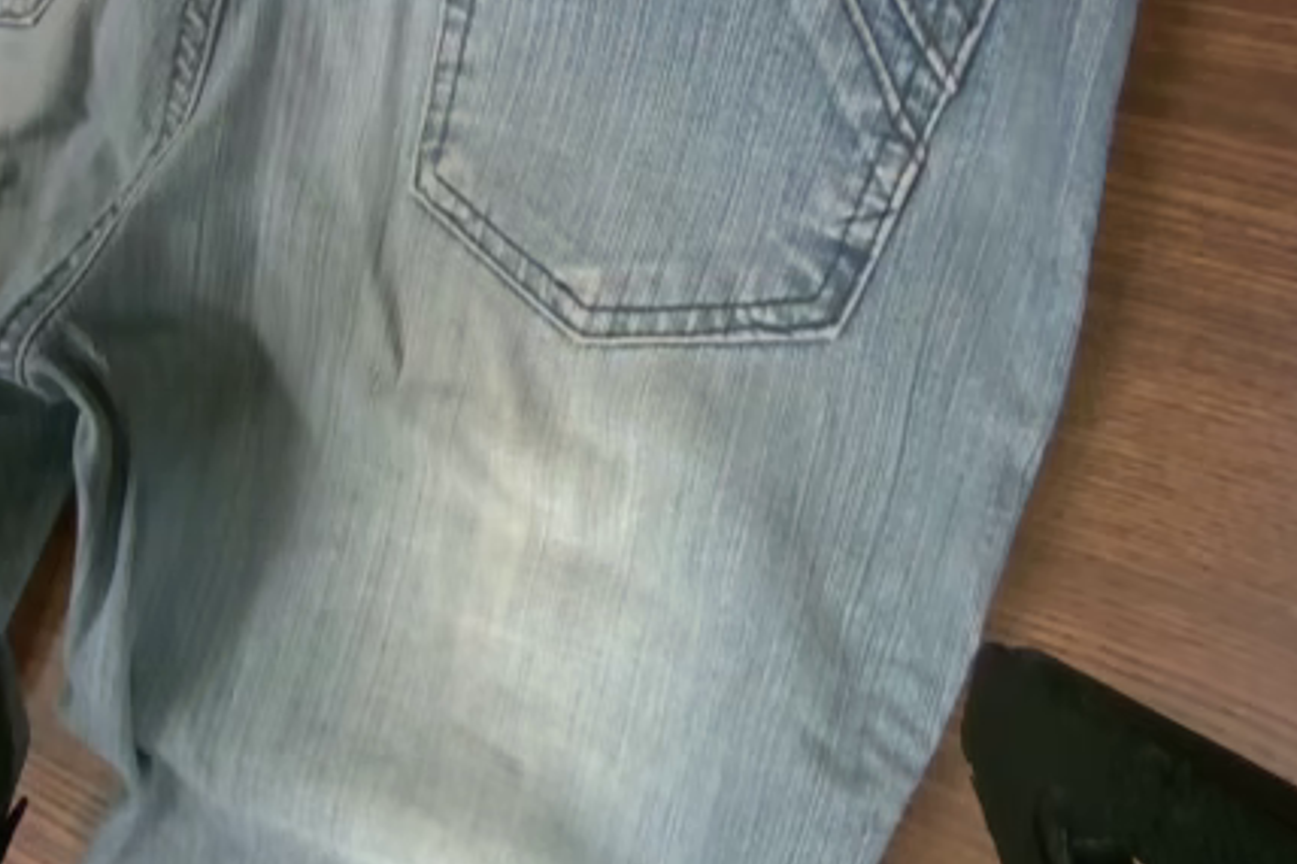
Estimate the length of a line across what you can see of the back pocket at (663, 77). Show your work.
Real size ~ 12.5 cm
Edge pixels: (441, 43), (935, 119)
Apparent size = sqrt((935 - 441)**2 + (119 - 43)**2) = 500 px
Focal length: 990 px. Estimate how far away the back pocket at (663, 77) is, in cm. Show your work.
Distance = focal length * real size / apparent size = 990 * 12.5 / 500 = 24.8 cm
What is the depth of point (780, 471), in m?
0.242
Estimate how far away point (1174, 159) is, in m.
0.208
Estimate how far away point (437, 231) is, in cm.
26.8
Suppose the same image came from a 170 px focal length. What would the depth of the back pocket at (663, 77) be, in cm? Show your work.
Distance = focal length * real size / apparent size = 170 * 12.5 / 500 = 4.2 cm
